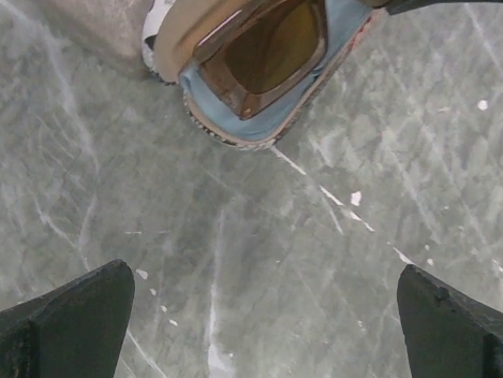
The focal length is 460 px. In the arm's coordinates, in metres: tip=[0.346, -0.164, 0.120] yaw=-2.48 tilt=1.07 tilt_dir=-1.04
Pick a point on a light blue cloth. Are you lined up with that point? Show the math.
Light blue cloth: at (348, 13)
Going straight down, the gripper lands at: (225, 279)
Offset right in the image ~ 0.051 m
Offset up in the image ~ 0.132 m
Image right, in the arm's axes = (cos(yaw), sin(yaw)) = (cos(-2.48), sin(-2.48)) = (-0.789, -0.614)
Image up, in the arm's axes = (-sin(yaw), cos(yaw)) = (0.614, -0.789)
Move = offset right * image right + offset up * image up = 0.051 * (-0.789, -0.614) + 0.132 * (0.614, -0.789) = (0.041, -0.135) m
Target = tip + move = (0.346, -0.164) + (0.041, -0.135) = (0.387, -0.299) m
Length of the move = sqrt(0.041**2 + (-0.135)**2) = 0.141 m
Lined up (within 0.02 m)? 0.141 >= 0.02, so no
